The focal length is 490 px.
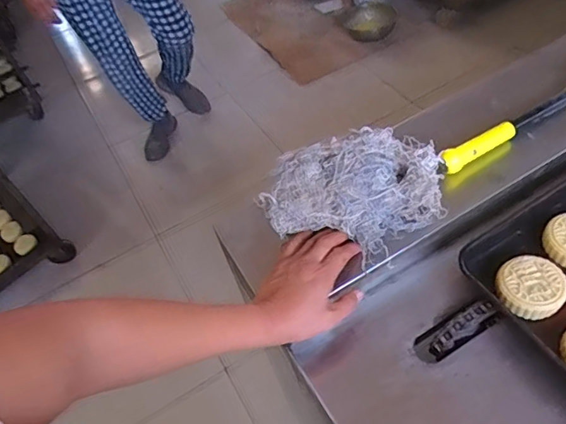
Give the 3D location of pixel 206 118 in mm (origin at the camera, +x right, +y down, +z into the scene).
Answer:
(-333, -411, 2127)

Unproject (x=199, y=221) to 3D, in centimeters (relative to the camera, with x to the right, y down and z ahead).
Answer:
(-29.8, 3.5, 172.7)

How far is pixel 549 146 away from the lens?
2.188ft

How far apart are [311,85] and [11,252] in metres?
1.453

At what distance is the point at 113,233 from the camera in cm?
173.9

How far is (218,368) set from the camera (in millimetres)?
1419

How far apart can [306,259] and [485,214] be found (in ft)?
0.869

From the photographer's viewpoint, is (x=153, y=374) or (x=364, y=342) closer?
(x=153, y=374)

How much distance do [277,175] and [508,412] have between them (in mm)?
373

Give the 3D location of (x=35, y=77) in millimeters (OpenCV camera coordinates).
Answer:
(-1076, -585, 2106)

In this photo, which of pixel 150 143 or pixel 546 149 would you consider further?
pixel 150 143

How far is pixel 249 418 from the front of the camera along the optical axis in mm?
1326

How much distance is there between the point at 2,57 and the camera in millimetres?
2009

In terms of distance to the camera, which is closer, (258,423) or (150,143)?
(258,423)

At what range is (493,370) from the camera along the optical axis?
52.8 cm

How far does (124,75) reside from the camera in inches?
70.60

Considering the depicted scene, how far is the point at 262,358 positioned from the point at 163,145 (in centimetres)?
108.4

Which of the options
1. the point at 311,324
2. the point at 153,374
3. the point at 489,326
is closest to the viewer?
the point at 153,374

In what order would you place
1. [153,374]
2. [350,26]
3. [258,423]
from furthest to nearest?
1. [350,26]
2. [258,423]
3. [153,374]

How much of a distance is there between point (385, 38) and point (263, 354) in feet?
5.455

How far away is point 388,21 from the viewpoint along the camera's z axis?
2.416m

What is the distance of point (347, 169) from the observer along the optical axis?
0.593 m

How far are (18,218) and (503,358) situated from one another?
1461mm
